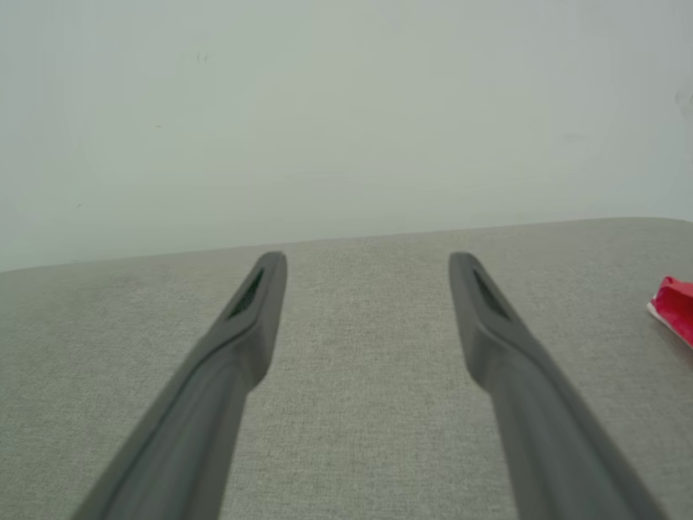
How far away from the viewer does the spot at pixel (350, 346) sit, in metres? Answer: 0.325 metres
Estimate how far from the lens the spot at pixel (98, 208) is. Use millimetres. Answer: 767 millimetres
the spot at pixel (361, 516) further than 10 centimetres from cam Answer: yes
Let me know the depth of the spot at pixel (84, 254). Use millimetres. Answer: 816 millimetres
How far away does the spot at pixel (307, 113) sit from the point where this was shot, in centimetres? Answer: 63.6 centimetres
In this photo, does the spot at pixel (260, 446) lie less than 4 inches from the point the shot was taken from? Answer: no
